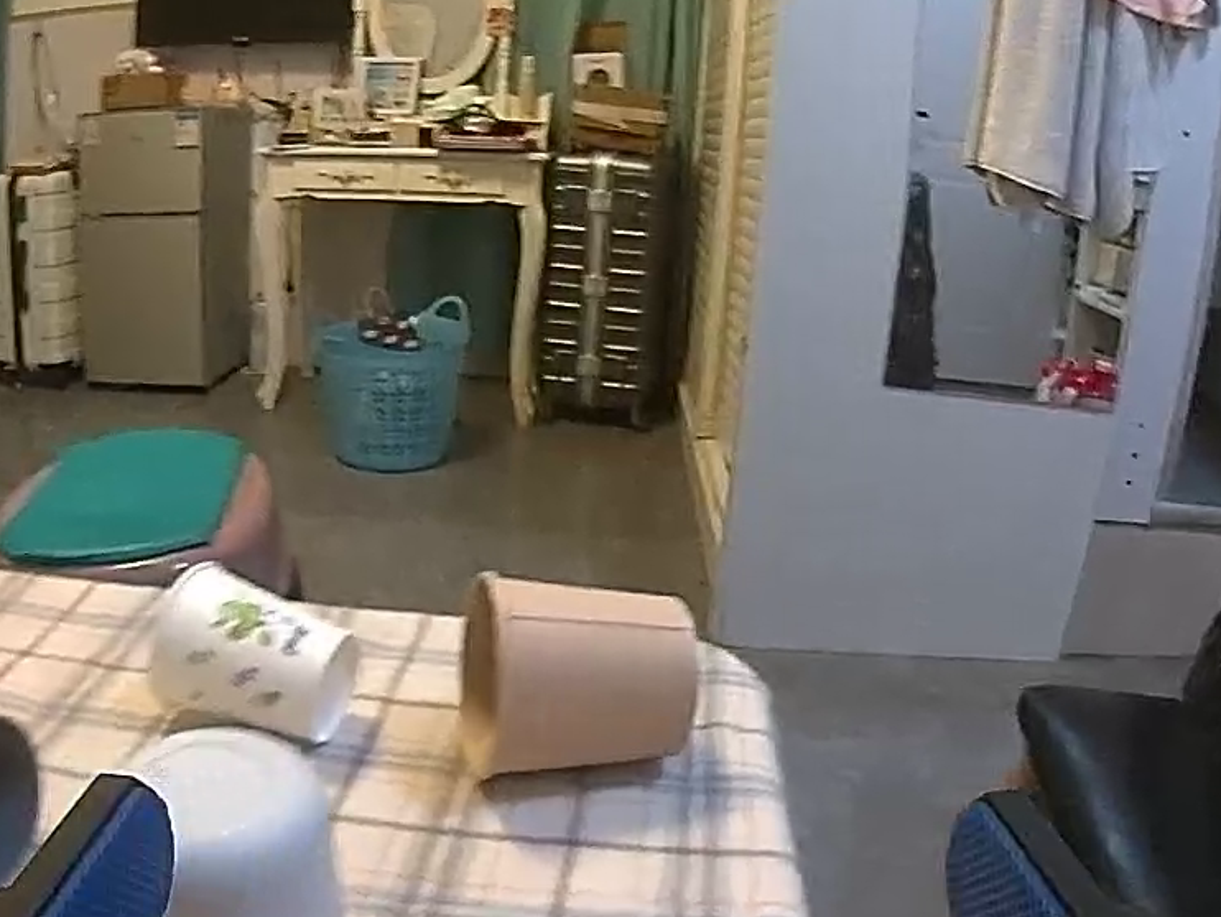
Using only one horizontal arrow key, which one, left or right, walks a crosshair from the white cup near (257, 659) onto the tan cup near (568, 674)?
A) left
B) right
Answer: B)
From the camera's view, a person staring at the tan cup near (568, 674) hears 'look at the white cup near (257, 659)'. Which way do they turn, left or right?
A) left
B) right
Answer: A)
